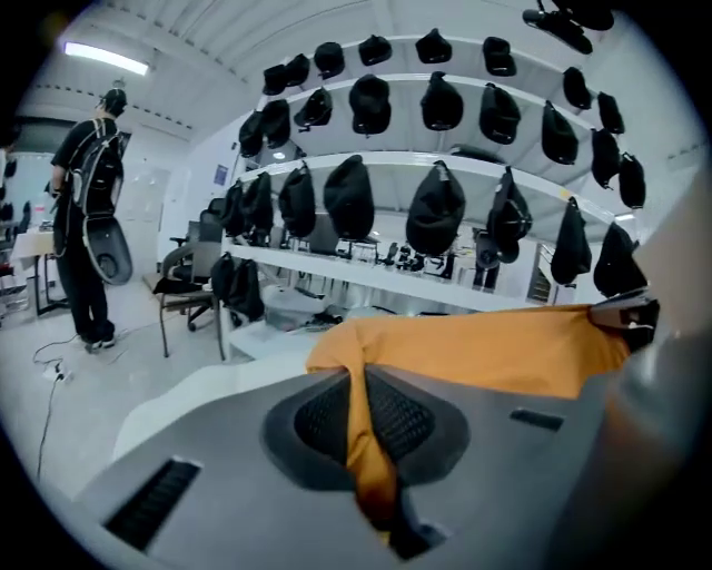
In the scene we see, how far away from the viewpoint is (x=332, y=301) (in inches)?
50.90

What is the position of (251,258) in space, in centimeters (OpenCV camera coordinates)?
(-44.0, -10.7, 63.3)

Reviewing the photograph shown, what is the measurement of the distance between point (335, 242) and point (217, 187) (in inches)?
132.48

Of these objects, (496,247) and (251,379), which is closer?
(496,247)

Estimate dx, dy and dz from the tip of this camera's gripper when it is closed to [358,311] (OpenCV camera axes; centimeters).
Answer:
(0.1, 7.8, 70.0)

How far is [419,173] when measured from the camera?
45.5 centimetres

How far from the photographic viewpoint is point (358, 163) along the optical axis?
0.398 meters

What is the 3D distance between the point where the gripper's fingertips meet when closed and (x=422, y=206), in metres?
0.386

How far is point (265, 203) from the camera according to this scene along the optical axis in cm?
54.7

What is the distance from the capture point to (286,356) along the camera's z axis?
1.603 ft

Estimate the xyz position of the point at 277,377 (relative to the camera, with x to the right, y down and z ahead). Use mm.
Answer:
(-230, 272, 423)

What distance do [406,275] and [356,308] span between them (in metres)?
0.418

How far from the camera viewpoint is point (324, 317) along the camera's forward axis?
110.2cm

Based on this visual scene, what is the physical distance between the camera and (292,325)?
3.038 ft

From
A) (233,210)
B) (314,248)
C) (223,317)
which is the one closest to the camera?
(233,210)

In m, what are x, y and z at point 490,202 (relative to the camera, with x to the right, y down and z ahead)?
(0.553, -0.342, 0.547)

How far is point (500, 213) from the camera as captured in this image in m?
0.327

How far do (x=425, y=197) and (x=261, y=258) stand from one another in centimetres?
62.4

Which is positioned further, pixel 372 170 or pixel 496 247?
pixel 372 170

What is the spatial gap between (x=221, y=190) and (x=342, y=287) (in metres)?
3.574

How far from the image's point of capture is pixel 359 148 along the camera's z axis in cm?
96.3

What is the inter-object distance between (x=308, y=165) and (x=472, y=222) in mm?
940

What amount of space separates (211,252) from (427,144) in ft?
5.219

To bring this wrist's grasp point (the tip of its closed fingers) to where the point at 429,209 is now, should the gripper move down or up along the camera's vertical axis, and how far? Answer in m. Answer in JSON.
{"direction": "up", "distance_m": 0.234}

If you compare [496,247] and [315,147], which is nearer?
[496,247]

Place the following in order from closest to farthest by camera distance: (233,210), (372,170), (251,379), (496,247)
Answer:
1. (496,247)
2. (251,379)
3. (372,170)
4. (233,210)

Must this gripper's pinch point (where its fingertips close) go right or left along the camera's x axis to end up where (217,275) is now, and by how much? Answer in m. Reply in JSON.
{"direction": "left", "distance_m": 0.628}
